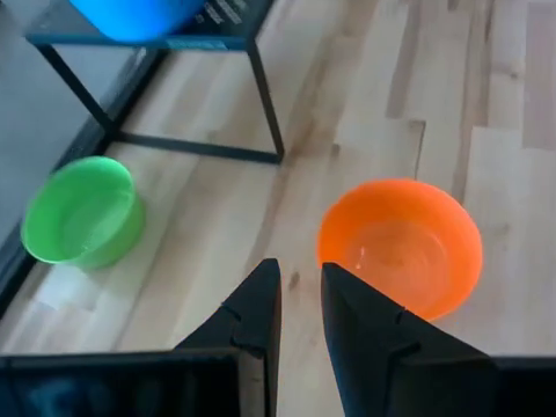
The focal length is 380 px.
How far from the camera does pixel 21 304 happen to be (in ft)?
1.217

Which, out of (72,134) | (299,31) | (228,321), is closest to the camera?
(228,321)

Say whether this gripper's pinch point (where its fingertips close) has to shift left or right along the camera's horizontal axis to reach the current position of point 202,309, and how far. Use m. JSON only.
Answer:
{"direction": "left", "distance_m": 0.076}

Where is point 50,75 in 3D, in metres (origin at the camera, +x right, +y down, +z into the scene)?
(-1.296, -0.755, 2.091)

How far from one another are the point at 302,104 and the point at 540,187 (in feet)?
0.812

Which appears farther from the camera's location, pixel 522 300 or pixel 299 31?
pixel 299 31

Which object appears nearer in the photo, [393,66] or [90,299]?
[90,299]

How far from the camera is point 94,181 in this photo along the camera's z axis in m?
0.403

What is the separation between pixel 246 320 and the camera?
0.070 meters

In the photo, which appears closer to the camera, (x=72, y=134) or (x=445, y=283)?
(x=445, y=283)

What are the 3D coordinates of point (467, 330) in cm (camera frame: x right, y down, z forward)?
(14.3, 9.2, 28.4)

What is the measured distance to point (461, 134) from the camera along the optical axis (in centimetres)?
37.3

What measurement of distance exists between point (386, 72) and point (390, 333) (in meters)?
0.422

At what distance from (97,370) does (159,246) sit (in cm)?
35.6

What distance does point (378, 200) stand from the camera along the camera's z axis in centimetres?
31.8

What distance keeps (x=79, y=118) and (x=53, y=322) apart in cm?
178.4

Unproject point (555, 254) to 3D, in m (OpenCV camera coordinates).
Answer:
(0.221, 0.036, 0.300)

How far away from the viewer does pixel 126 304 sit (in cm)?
35.0

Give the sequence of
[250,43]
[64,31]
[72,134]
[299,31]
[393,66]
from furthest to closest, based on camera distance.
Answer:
[72,134]
[299,31]
[393,66]
[64,31]
[250,43]

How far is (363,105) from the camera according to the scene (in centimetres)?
41.5

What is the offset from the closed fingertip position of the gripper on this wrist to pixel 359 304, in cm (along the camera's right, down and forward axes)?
(0.9, 0.0, -3.1)

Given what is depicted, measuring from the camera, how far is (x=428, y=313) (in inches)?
11.26

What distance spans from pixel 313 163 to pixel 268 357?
1.099ft

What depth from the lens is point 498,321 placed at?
283mm

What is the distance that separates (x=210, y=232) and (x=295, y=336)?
13.3 cm

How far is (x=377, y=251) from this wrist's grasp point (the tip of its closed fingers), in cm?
23.3

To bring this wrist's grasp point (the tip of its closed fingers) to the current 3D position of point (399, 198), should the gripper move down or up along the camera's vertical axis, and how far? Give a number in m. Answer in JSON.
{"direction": "up", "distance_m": 0.028}
